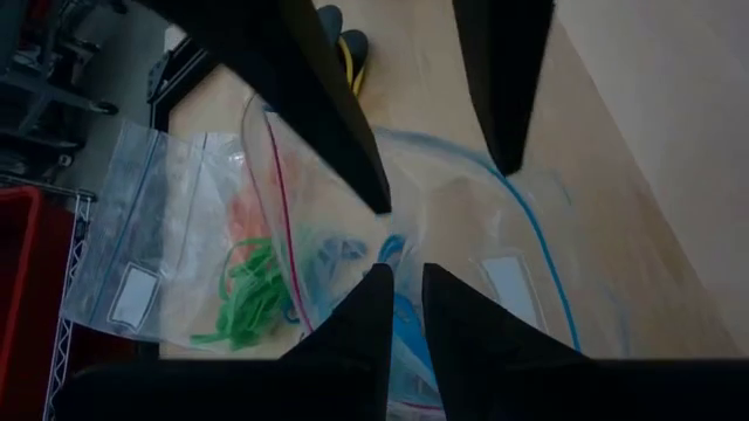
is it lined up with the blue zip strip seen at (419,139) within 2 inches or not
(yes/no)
Yes
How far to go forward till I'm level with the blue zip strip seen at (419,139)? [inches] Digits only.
7.0
